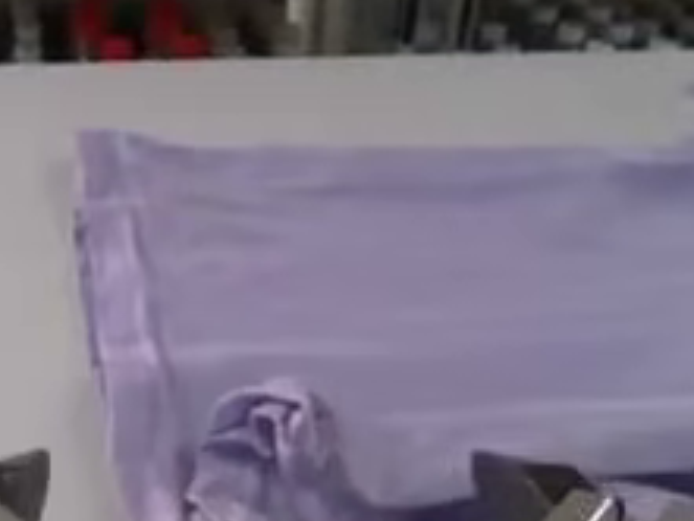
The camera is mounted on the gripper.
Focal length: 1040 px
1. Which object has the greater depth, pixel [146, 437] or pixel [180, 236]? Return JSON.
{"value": "pixel [180, 236]"}
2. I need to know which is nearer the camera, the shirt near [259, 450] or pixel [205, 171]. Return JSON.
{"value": "shirt near [259, 450]"}
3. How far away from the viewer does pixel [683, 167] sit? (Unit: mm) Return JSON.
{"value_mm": 462}
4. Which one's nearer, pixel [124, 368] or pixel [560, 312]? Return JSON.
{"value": "pixel [124, 368]"}
